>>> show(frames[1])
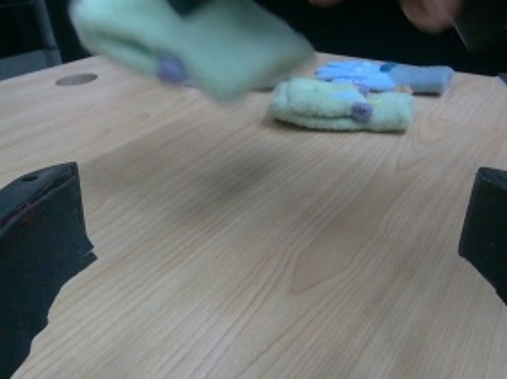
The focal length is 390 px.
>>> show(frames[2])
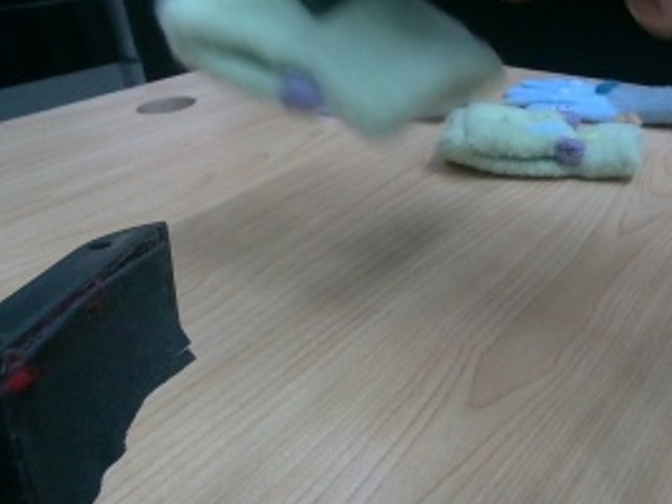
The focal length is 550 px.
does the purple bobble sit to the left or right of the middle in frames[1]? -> Right
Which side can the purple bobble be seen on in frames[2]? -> Right
